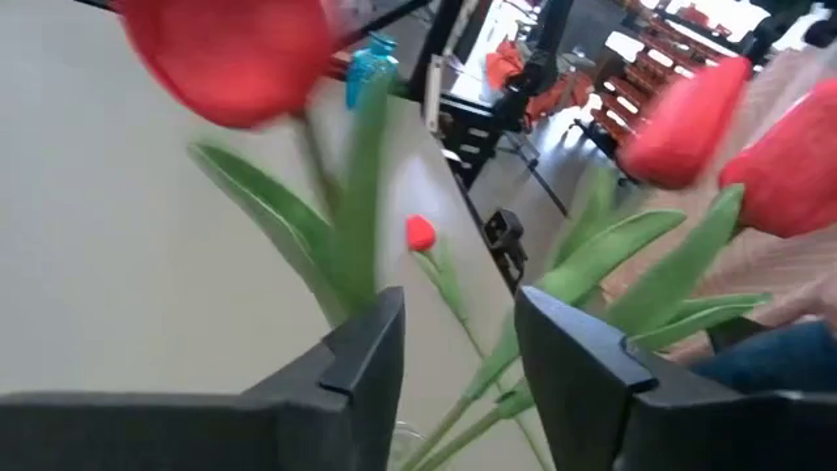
Query: Shift needed to aim at the red tulip at 786,168, excluding any forward motion? Reply in plain English.
Result: 9.8 centimetres to the right and 3.3 centimetres up in the gripper's own frame.
Query: What is the fingertip distance to the green stem at 461,444? Reply in plain English.
Result: Close to 27.6 centimetres.
Query: How far ahead of the fingertips, in the direction they point, is the red tulip at 786,168? Reply in plain English.
Result: Looks like 2.8 centimetres.
